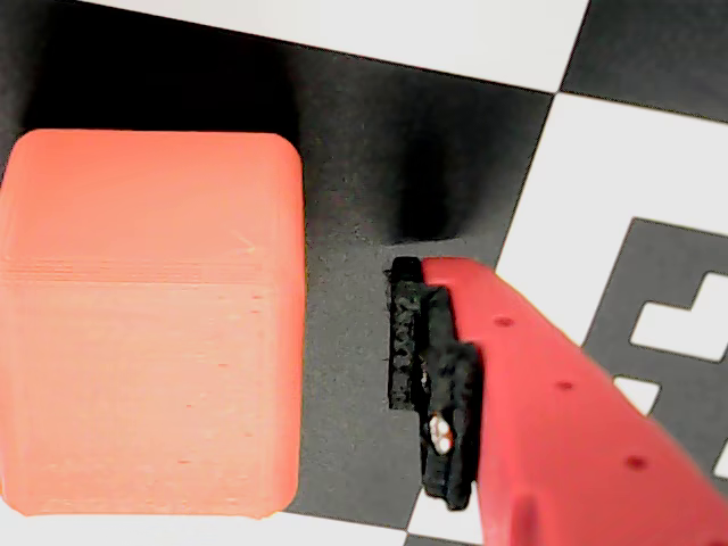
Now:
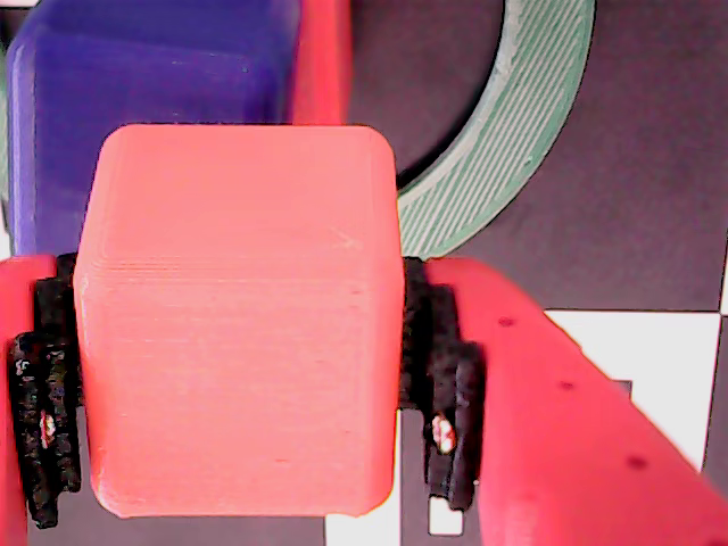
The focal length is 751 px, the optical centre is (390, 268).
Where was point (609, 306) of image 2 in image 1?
out of view
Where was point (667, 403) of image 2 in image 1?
out of view
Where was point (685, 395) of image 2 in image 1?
out of view
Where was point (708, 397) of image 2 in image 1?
out of view
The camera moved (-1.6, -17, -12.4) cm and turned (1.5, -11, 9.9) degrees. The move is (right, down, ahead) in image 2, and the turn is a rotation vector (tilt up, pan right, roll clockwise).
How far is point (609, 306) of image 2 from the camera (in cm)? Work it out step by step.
Same point in image 1: out of view, so can't triangulate
Estimated depth ≈ 11.4 cm
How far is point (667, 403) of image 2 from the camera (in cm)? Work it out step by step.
Same point in image 1: out of view, so can't triangulate
Estimated depth ≈ 12.0 cm
